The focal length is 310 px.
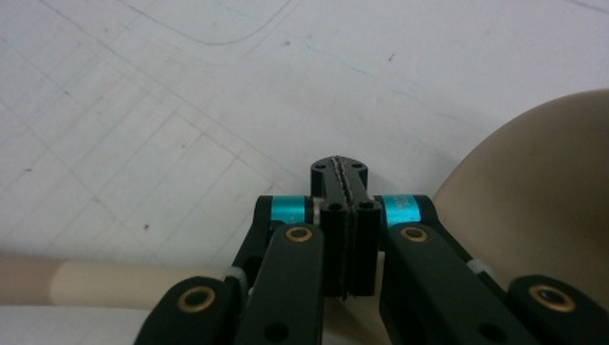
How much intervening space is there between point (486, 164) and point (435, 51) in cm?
5.9

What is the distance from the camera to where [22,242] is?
12.5 centimetres

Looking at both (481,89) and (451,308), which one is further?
(481,89)

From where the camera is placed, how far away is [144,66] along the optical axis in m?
0.149

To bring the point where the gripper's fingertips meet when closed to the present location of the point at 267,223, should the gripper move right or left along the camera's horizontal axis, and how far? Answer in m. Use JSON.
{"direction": "left", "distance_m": 0.018}

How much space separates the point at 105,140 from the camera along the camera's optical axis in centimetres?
13.7

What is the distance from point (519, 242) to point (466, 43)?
82 millimetres

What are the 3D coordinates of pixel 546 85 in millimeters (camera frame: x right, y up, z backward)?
(90, 32, -115)

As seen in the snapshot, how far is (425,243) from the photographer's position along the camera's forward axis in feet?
0.217

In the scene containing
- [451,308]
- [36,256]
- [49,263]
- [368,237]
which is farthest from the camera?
[36,256]

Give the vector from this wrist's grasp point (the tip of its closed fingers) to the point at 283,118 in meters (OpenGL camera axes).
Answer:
(-0.017, 0.028, -0.014)

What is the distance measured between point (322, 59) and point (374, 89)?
0.089 feet

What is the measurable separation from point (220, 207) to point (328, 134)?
0.162 feet

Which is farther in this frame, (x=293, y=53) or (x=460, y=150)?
(x=293, y=53)

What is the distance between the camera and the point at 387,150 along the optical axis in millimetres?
115

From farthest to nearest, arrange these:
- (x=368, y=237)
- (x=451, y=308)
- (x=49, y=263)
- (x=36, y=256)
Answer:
(x=36, y=256) > (x=49, y=263) > (x=368, y=237) > (x=451, y=308)

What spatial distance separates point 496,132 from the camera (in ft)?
0.308

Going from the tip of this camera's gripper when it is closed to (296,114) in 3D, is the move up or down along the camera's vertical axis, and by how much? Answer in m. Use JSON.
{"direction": "up", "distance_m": 0.030}

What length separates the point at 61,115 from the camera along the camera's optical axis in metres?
0.146

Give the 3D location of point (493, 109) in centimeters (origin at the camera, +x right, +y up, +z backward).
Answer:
(7.0, 2.3, -11.4)

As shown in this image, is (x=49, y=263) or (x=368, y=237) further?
(x=49, y=263)

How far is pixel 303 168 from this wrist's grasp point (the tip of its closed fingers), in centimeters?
1.3

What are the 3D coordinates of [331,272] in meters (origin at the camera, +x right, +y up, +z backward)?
(0.006, -0.024, -0.075)

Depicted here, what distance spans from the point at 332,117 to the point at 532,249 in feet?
0.253

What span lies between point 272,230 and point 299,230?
0.010 metres

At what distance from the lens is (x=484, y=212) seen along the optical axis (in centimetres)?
9.0

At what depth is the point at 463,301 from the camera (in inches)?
2.04
